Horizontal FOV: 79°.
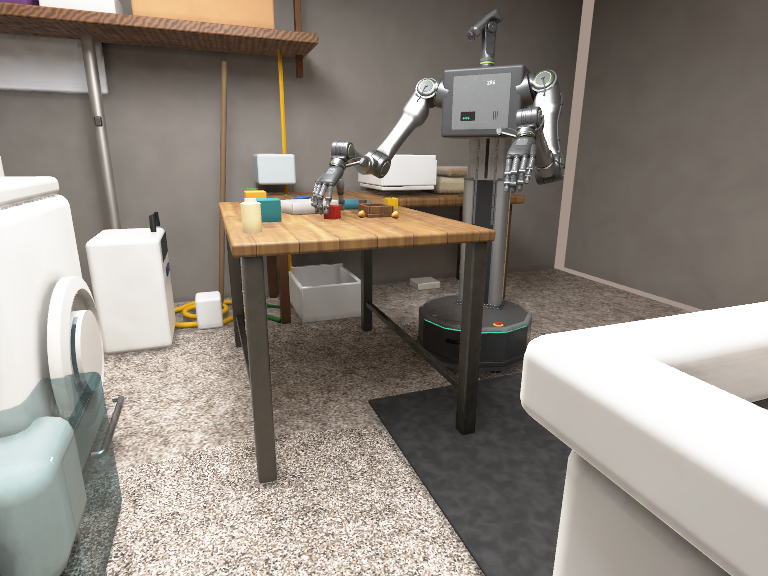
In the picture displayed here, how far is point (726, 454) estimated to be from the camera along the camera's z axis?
19.1 centimetres

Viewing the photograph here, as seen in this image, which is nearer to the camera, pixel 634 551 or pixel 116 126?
pixel 634 551

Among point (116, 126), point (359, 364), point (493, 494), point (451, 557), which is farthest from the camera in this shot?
point (116, 126)

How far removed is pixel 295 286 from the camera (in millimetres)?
3139

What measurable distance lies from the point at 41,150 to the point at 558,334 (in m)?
3.538

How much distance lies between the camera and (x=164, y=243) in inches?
103.75

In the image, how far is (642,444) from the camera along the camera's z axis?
22.5 centimetres

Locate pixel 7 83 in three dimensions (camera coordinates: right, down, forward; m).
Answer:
(-2.205, -1.198, 2.723)

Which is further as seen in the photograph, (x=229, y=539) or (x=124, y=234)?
(x=124, y=234)

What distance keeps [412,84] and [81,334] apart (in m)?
3.017

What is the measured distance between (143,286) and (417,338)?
148.2 centimetres

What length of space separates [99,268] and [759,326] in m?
2.653

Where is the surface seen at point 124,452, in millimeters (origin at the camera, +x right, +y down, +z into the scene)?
(-937, 594, 1678)

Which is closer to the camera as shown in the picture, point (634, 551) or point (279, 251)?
point (634, 551)

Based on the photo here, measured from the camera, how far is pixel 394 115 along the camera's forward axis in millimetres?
3616

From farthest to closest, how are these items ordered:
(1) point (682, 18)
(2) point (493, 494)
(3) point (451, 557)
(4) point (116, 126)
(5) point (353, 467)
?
1. (1) point (682, 18)
2. (4) point (116, 126)
3. (5) point (353, 467)
4. (2) point (493, 494)
5. (3) point (451, 557)

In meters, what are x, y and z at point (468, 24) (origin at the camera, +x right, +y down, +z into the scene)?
(0.661, -2.062, 3.638)

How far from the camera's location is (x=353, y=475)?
1.566 meters

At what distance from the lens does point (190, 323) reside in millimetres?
2872

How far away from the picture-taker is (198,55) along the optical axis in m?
3.057

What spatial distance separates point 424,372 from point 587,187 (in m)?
2.850

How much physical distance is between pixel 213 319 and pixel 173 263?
75.5cm

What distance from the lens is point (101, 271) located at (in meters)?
2.362
